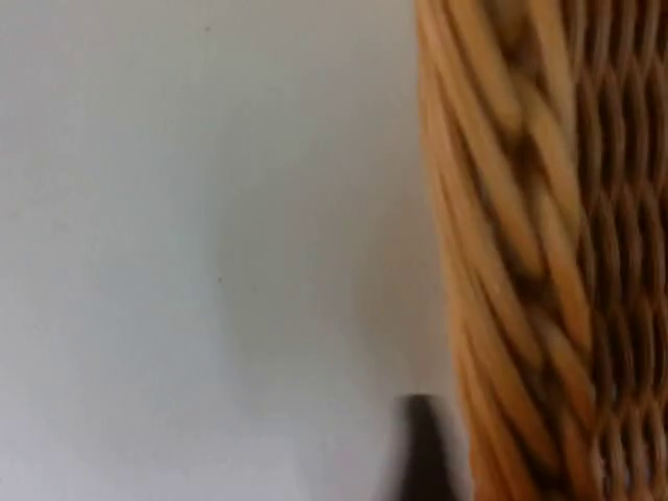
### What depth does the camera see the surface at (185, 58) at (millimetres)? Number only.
121

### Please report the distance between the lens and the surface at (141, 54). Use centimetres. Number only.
11.9

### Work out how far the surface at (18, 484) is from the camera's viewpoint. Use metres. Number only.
0.128

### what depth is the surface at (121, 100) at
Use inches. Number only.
4.7

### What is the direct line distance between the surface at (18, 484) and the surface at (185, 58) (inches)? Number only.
3.5

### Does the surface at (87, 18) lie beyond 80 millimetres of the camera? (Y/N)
Y

